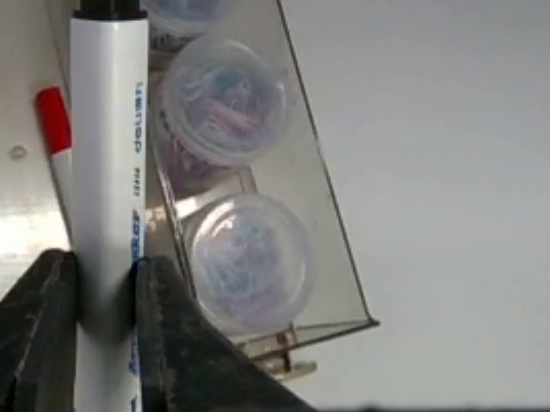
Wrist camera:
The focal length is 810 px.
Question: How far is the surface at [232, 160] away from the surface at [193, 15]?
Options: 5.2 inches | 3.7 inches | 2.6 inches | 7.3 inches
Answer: 2.6 inches

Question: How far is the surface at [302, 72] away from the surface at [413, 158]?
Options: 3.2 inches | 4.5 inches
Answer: 3.2 inches

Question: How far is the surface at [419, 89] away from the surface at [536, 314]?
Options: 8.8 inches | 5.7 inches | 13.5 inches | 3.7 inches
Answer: 5.7 inches

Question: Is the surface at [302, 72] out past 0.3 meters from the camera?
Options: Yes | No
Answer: Yes

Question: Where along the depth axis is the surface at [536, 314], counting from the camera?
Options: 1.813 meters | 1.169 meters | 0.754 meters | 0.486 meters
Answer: 0.486 meters

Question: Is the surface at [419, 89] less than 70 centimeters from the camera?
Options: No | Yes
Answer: Yes

